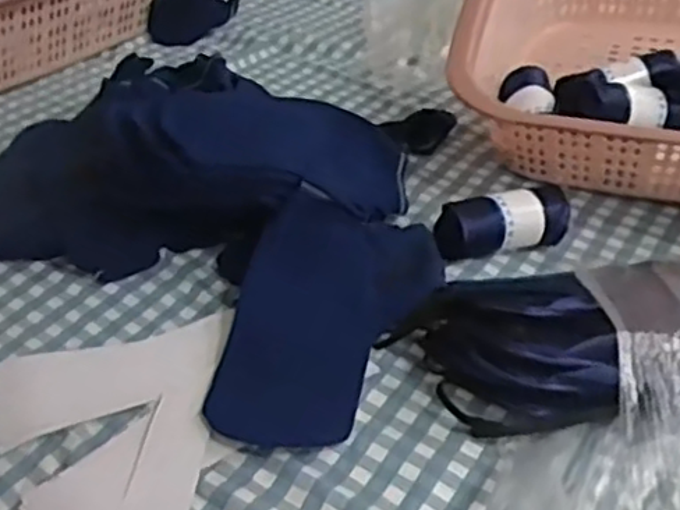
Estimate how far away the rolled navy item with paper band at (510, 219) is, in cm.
60.5
